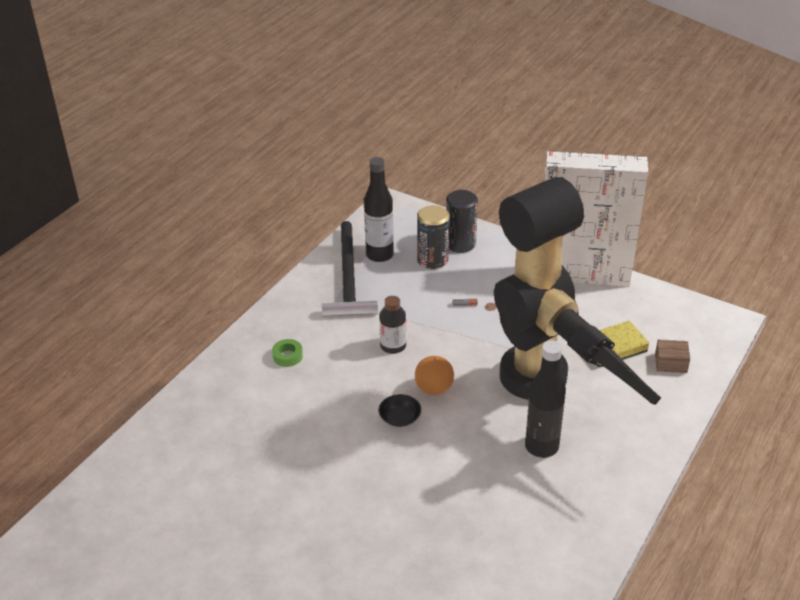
If I'm looking through this camera, how far away is the box at (604, 214)? Answer in m. 2.12
If I'm looking through this camera, how far away is the bottle at (378, 215)? Answer in m. 2.22
If I'm looking through this camera, how far away is the block at (672, 356)? Answer in m. 2.02
If I'm looking through this camera, how far away is the bowl at (399, 410)? Answer in m. 1.96
If I'm looking through this camera, how far away is the spot at (117, 360)? Answer in m. 3.15
If I'm looking through this camera, how far away is the spot at (749, 136)? Answer in m. 4.02
